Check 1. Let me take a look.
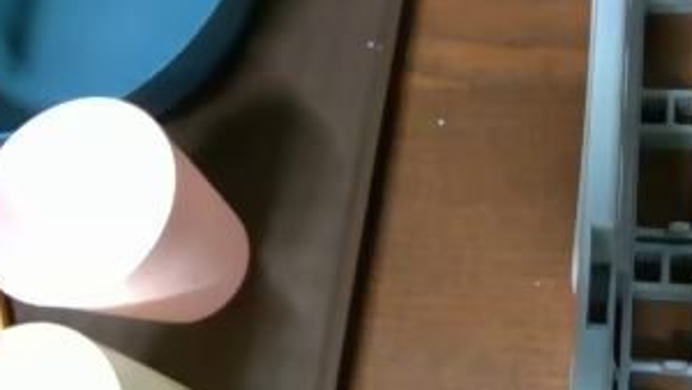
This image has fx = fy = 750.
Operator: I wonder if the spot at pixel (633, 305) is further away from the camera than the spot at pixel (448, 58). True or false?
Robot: false
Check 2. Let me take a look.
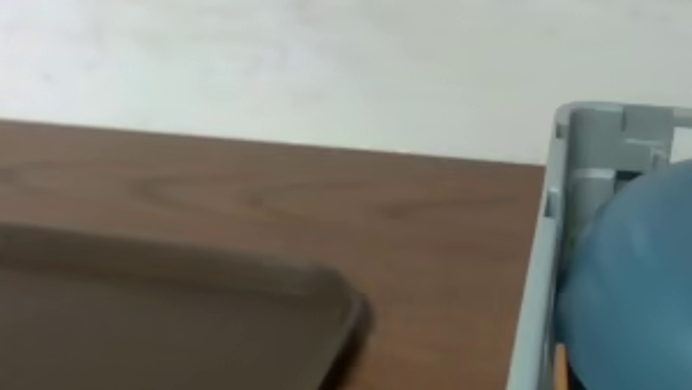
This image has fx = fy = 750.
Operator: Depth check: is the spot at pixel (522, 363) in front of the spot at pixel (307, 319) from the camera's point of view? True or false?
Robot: true
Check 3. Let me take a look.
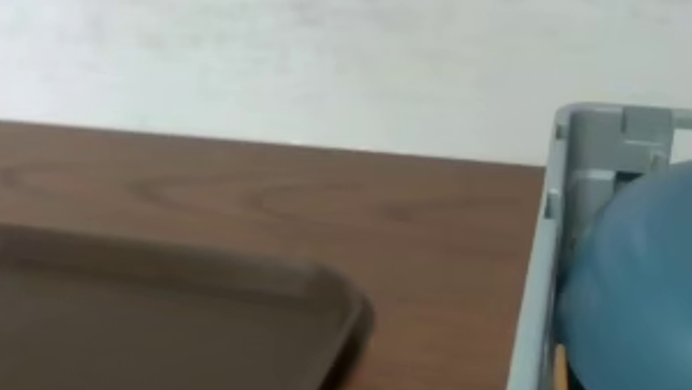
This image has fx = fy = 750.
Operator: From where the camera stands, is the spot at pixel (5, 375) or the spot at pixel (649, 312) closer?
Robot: the spot at pixel (649, 312)
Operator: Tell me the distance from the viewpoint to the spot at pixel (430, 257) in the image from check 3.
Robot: 478mm
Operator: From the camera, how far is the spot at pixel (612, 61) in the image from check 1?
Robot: 218mm
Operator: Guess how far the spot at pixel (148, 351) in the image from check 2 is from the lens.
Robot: 406mm
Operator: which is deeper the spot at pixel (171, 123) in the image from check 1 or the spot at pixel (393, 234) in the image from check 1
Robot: the spot at pixel (171, 123) in the image from check 1
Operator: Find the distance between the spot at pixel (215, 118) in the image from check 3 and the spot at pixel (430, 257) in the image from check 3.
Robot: 272mm
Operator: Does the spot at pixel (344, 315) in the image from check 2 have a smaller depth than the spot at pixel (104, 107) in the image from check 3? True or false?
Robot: true
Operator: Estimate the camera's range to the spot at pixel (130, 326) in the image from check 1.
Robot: 352mm
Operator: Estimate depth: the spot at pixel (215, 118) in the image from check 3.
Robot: 671mm
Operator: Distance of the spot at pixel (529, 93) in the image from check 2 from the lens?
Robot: 576mm
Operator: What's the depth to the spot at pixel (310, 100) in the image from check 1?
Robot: 365mm
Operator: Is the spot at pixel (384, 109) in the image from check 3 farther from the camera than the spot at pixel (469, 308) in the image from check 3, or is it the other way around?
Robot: the spot at pixel (384, 109) in the image from check 3
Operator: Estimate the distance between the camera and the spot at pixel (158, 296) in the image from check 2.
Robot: 453mm
